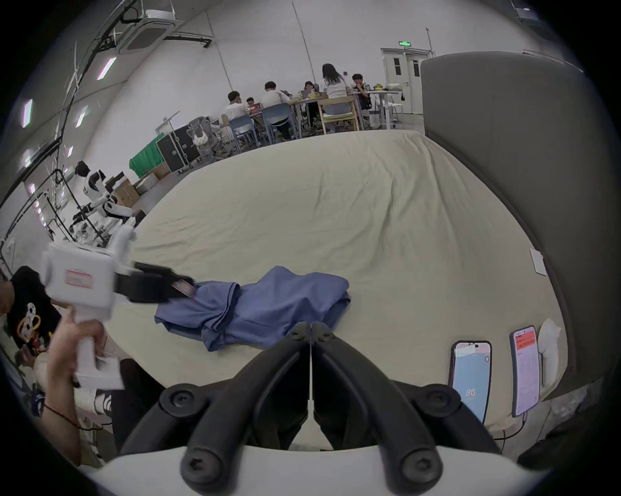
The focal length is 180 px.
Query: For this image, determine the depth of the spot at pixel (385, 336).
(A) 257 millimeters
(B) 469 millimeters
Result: A
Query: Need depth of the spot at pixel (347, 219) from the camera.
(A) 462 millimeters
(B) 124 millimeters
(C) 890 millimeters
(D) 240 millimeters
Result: A
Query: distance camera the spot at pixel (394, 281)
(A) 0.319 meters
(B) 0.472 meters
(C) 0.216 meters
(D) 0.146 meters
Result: A
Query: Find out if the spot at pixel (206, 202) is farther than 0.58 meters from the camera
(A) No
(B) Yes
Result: B
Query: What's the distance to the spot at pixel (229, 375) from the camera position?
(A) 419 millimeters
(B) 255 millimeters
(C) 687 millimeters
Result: B
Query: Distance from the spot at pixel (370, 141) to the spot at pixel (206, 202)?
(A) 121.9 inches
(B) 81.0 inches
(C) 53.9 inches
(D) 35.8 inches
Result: D
